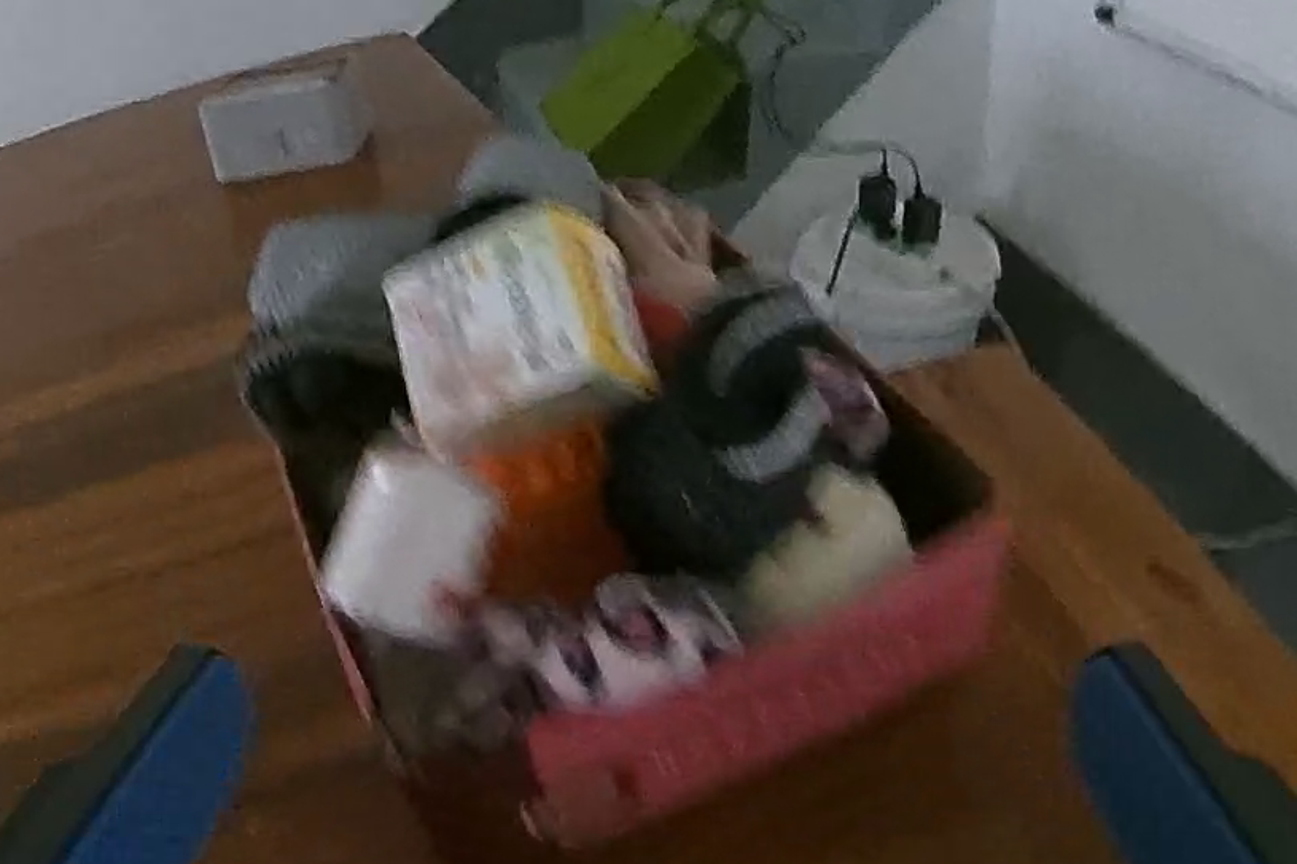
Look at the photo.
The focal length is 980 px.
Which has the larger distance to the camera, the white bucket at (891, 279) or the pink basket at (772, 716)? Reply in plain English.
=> The white bucket, it's more distant.
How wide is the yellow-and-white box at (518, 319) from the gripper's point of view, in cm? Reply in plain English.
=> 6.1 cm wide.
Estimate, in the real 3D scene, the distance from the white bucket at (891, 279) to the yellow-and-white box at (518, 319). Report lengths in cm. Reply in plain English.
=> Approximately 110.8 cm.
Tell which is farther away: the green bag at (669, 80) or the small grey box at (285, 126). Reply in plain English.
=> The green bag.
